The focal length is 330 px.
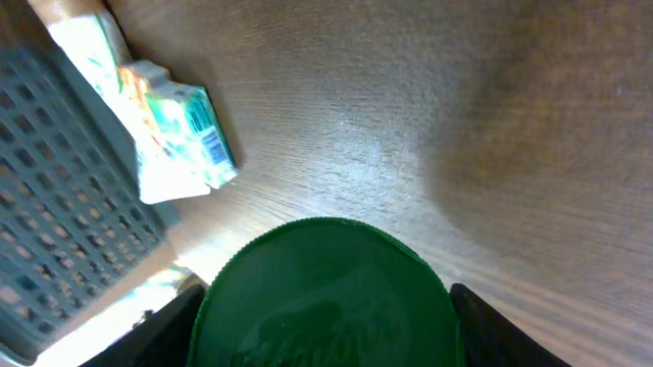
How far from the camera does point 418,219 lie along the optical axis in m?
0.153

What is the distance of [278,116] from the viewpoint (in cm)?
18.9

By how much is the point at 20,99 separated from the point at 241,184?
14.07 inches

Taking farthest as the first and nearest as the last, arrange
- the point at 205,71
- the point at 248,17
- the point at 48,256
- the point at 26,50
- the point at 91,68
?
the point at 48,256, the point at 26,50, the point at 91,68, the point at 205,71, the point at 248,17

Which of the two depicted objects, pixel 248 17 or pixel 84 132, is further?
pixel 84 132

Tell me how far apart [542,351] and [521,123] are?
0.210ft

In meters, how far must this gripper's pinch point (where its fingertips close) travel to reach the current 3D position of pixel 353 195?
0.090

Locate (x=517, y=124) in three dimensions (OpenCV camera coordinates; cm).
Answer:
(5.8, -1.7, 9.8)

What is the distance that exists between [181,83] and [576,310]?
277mm

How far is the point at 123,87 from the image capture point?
0.278 m

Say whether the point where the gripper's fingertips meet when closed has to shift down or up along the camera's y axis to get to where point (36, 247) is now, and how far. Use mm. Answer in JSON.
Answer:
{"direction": "down", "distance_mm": 53}

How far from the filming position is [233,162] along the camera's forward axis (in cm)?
26.6

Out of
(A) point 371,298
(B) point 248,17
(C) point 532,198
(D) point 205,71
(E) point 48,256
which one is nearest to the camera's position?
(A) point 371,298

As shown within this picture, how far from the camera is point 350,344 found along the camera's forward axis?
70 mm

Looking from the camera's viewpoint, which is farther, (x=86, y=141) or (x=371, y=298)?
(x=86, y=141)

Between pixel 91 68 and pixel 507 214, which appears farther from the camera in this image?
pixel 91 68

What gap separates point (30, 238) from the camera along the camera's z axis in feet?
1.446

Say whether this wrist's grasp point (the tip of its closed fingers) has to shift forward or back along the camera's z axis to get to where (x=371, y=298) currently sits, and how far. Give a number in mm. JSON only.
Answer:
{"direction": "back", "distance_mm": 20}

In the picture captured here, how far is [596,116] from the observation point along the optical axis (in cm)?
8.4

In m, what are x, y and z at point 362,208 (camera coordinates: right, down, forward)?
(0.021, 0.014, 0.180)

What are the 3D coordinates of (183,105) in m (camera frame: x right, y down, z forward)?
(-0.094, -0.052, 0.221)

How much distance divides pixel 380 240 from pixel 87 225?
550 millimetres

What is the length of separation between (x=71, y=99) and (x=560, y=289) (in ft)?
1.892

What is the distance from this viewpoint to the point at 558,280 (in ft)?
0.388

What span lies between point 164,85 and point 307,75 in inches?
5.96

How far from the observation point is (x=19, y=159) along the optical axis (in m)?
0.425

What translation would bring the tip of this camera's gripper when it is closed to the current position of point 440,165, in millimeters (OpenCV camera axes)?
(45, -41, 33)
